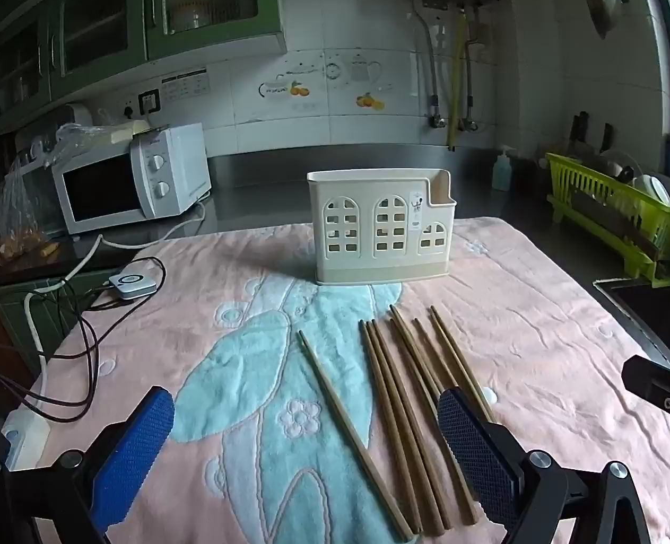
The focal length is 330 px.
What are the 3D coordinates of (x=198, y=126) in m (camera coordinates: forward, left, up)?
(0.914, 0.427, 0.476)

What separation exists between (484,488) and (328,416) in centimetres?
20.4

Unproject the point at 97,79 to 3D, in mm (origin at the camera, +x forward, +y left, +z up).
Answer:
(629, 655, 576)

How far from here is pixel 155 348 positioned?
0.327m

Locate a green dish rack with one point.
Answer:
[621, 215]

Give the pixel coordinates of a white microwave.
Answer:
[133, 177]

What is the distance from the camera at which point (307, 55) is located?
0.951m

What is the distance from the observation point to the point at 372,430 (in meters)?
0.243

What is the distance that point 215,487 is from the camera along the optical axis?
7.51 inches

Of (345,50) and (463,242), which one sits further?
(345,50)

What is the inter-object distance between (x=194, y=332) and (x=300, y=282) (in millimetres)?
163

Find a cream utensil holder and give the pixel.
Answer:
(380, 228)

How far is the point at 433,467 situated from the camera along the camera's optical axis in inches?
8.01

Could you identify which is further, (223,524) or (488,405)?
(488,405)

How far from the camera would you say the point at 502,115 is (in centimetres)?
103.0

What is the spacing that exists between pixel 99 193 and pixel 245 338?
77.4 cm

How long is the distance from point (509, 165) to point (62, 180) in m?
1.449

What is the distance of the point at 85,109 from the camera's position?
82.9cm

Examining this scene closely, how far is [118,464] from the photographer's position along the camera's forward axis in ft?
0.184

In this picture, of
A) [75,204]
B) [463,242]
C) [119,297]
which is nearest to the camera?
[119,297]
